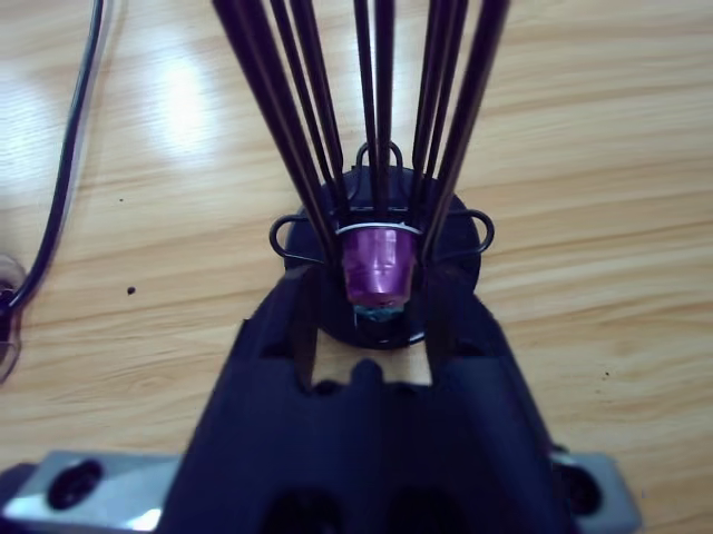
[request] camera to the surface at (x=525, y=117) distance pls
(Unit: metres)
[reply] I'd say 0.214 m.
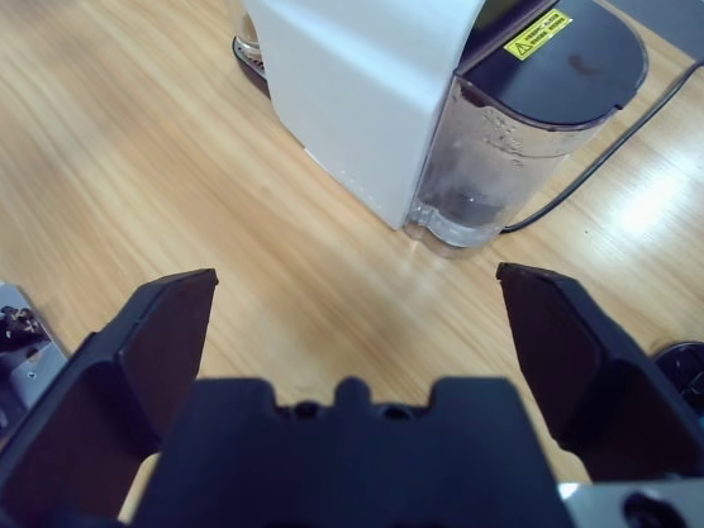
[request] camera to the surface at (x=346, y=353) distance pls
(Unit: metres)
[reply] I'd say 0.302 m.
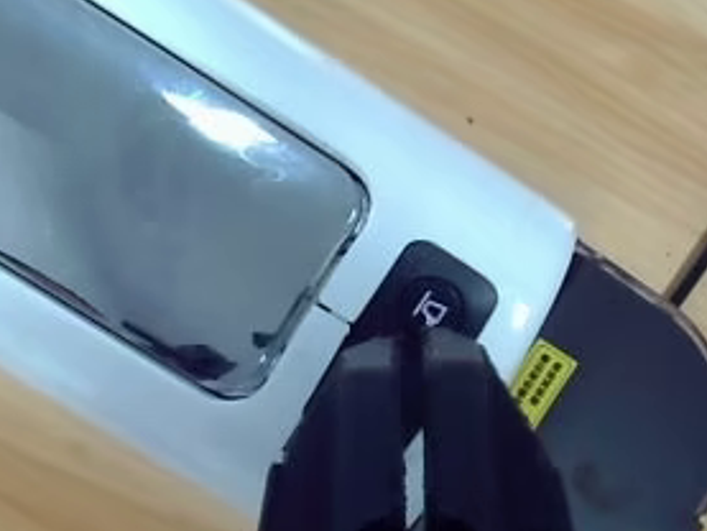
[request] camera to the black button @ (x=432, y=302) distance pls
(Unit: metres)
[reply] I'd say 0.141 m.
